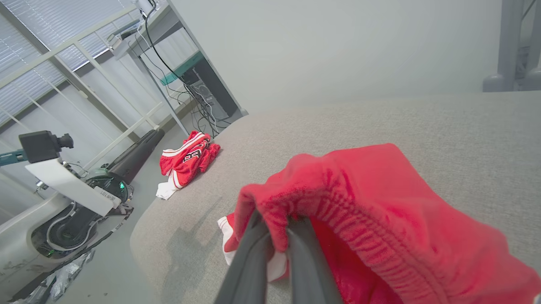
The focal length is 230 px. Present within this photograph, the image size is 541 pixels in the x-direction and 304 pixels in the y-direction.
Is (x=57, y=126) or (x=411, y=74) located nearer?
(x=411, y=74)

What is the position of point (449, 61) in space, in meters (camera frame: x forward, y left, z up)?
(0.537, -0.431, 0.218)

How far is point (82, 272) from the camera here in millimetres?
1405

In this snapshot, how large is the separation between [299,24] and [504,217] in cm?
68.9

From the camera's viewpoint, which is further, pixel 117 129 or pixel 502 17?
pixel 117 129

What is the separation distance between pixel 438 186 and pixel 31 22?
2864 mm

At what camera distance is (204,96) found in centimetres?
172.7

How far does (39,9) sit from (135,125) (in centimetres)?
114.5

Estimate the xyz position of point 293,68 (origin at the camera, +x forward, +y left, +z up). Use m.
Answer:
(0.819, -0.079, 0.294)

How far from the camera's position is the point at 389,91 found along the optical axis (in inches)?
26.49

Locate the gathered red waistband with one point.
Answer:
[373, 205]

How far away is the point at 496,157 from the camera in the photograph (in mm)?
220

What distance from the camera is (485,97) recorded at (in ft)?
1.000

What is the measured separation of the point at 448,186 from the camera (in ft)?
0.726

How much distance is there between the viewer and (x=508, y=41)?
449mm

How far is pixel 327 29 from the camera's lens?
0.661 metres

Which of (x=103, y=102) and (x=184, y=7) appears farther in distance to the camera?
(x=103, y=102)

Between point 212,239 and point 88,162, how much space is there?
2430 mm
